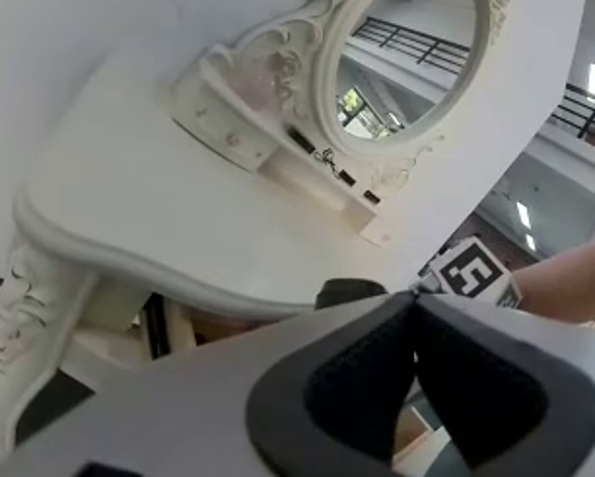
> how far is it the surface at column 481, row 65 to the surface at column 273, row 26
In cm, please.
69.6 cm
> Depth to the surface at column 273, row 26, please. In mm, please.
476 mm
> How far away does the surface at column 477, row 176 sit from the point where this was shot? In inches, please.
47.3 in
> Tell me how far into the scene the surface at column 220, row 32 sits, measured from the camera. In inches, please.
18.1 in
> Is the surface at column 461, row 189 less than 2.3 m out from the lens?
yes
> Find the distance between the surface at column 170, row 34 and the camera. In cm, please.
43.7 cm
